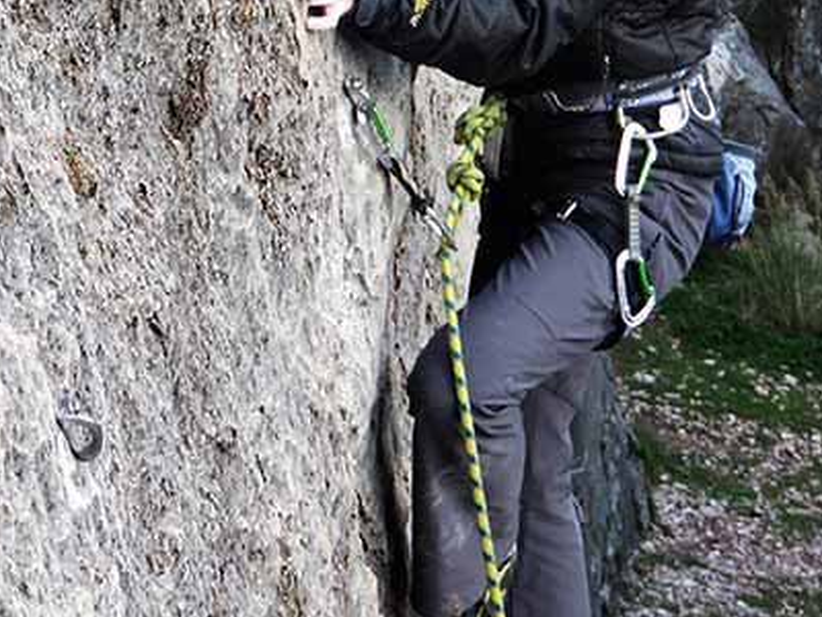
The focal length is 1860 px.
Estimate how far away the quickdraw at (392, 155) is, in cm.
347.9
